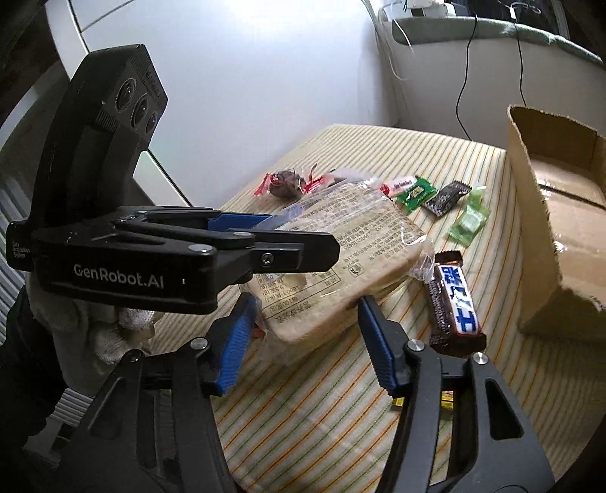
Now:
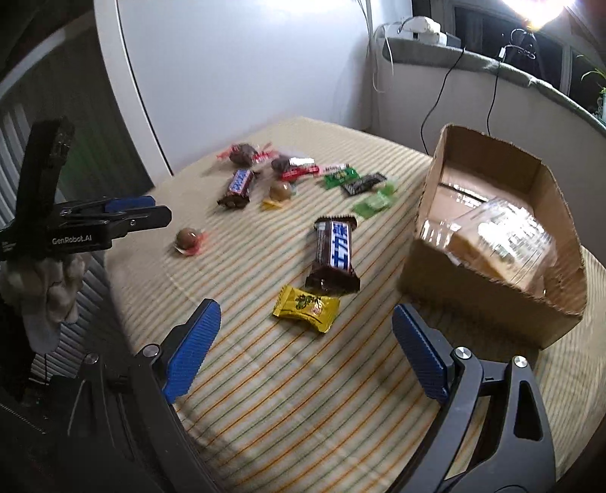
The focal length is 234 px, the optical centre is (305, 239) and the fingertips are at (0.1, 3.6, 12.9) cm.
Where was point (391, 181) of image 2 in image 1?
[474, 188]
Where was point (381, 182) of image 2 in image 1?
[466, 193]
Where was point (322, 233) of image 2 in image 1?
[434, 286]
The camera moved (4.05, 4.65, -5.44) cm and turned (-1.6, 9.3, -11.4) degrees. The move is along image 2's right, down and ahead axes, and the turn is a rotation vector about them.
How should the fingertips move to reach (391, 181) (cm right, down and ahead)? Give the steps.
Same point in image 1: (474, 188)
Lens distortion: too large to triangulate
Estimated depth ≈ 25.8 cm
Right of the camera ≈ 10.3 cm
Down from the camera ≈ -6.9 cm
From the fingertips = (right, down, depth) - fingertips = (10.3, -6.9, 25.8) - (0.1, 3.6, 12.9) = (10.2, -10.5, 12.9) cm
Between the fingers? no
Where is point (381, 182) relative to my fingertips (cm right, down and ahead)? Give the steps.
Same point in image 1: (466, 193)
Lens distortion: too large to triangulate
Estimated depth ≈ 26.3 cm
Right of the camera ≈ 9.1 cm
Down from the camera ≈ -6.7 cm
From the fingertips = (right, down, depth) - fingertips = (9.1, -6.7, 26.3) - (0.1, 3.6, 12.9) = (9.0, -10.3, 13.4) cm
Between the fingers? no
